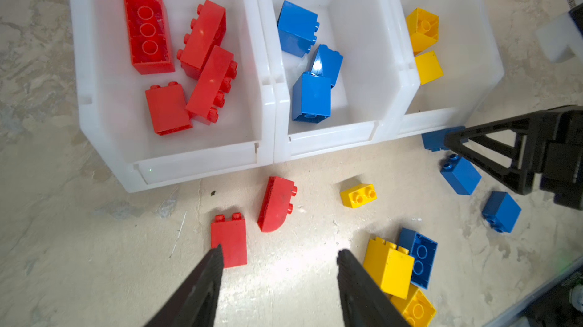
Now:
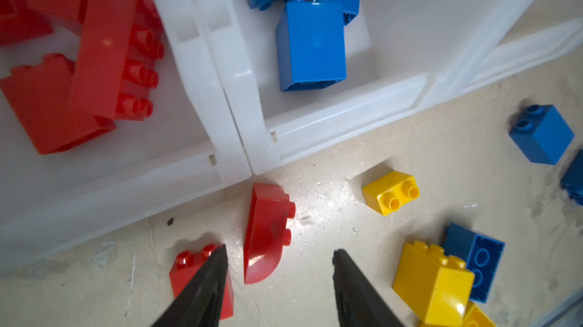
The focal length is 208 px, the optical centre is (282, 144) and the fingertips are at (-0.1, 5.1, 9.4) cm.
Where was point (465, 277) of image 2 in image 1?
[408, 260]
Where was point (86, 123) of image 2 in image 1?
[184, 120]
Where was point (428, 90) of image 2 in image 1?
[375, 130]
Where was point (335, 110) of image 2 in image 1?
[323, 131]
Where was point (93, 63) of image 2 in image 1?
[202, 89]
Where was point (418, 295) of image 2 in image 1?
[377, 269]
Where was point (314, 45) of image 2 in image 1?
[314, 96]
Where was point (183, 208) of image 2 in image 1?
[224, 185]
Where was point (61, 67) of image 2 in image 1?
[177, 89]
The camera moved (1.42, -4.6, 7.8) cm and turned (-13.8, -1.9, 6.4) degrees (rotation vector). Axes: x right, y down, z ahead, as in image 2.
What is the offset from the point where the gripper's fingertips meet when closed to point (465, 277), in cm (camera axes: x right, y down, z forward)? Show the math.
Match in image 1: (408, 260)
Lens distortion: small
Without the rotation = (408, 260) rotated by (13.8, 1.9, -6.4) degrees = (415, 189)
Disparity in y = 189 - 277 = -88 px
Pixels from centre = 189 - 144 = 45 px
Depth = (focal length * move down - pixels from centre * move ahead) / disparity = (208 * (-4.6) - 45 * 7.8) / (-88) = (-956.8 - 351) / (-88) = -1307.8 / (-88) = 14.9 cm
Right of the camera ≈ 13.2 cm
Down from the camera ≈ 9.0 cm
Offset = (right, down, depth) - fingertips = (13.2, 9.0, 14.9) - (-0.1, 5.1, 9.4) = (13.3, 3.9, 5.5) cm
Between the fingers? no
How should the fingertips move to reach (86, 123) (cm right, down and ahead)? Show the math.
Match in image 1: (184, 120)
Lens distortion: small
Without the rotation = (184, 120) rotated by (13.8, 1.9, -6.4) degrees = (182, 79)
Disparity in x = 182 - 86 = 96 px
Pixels from centre = 182 - 282 = -100 px
Depth = (focal length * move right - pixels from centre * move ahead) / disparity = (208 * 1.42 - (-100) * 7.8) / 96 = (295.36 - (-780)) / 96 = 1075.36 / 96 = 11.2 cm
Right of the camera = (x - centre x) * depth / focal length = (86 - 282) * 11.2 / 208 = -10.6 cm
Down from the camera = (y - centre y) * depth / focal length = (123 - 144) * 11.2 / 208 = -1.1 cm
Offset = (right, down, depth) - fingertips = (-10.6, -1.1, 11.2) - (-0.1, 5.1, 9.4) = (-10.5, -6.2, 1.8) cm
Between the fingers? no
